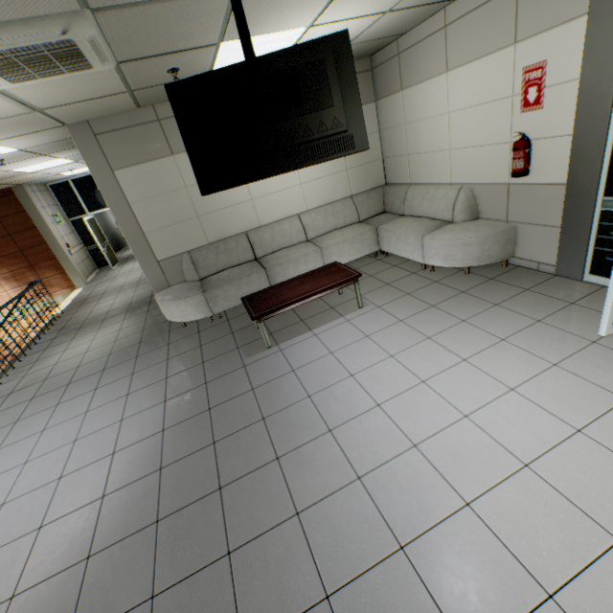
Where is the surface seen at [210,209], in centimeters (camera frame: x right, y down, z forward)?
(-170, -171, 540)

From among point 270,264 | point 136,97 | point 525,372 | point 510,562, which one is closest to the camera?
point 510,562

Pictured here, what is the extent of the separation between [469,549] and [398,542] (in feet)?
1.27

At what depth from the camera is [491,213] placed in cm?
446

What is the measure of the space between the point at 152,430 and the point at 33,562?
1.21 meters

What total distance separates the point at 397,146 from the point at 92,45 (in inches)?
192

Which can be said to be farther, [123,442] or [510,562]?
[123,442]

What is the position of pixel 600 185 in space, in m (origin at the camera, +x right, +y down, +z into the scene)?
(3.05, -1.26, 3.19)

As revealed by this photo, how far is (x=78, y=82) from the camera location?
303cm

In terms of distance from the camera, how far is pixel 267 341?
4.05 metres

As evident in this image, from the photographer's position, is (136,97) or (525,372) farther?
(136,97)

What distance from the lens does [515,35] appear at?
11.0 ft

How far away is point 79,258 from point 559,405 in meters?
13.2

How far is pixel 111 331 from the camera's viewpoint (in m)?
6.05

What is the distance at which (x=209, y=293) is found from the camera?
16.5 feet

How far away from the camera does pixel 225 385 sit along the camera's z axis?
3.63 m

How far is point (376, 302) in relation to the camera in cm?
445

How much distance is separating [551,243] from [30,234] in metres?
12.8

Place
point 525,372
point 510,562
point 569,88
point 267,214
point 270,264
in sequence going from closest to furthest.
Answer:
point 510,562, point 525,372, point 569,88, point 270,264, point 267,214

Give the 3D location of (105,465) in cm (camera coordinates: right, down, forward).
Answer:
(-196, 155, 300)

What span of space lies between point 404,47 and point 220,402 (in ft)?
19.0

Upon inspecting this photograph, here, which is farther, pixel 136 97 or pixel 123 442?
pixel 136 97

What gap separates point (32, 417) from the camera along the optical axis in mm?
4074
